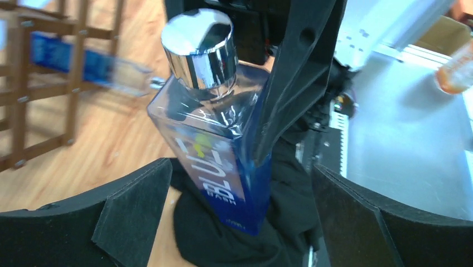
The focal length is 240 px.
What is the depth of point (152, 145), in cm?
50.8
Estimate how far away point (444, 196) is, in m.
0.569
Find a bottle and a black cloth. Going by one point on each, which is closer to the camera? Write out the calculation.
Bottle: at (204, 108), depth ≈ 13.2 cm
Black cloth: at (214, 246), depth ≈ 41.2 cm
Compare the depths: 13.2 < 41.2
Closer: bottle
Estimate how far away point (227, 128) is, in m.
0.130
